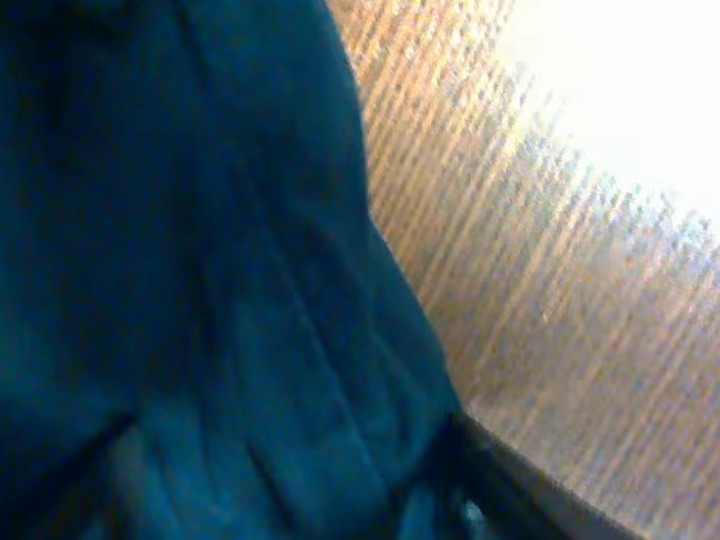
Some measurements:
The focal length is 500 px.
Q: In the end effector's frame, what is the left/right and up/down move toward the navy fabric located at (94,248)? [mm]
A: Left 46 millimeters / up 24 millimeters.
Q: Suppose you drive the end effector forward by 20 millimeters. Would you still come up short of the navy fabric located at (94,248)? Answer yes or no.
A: Yes.
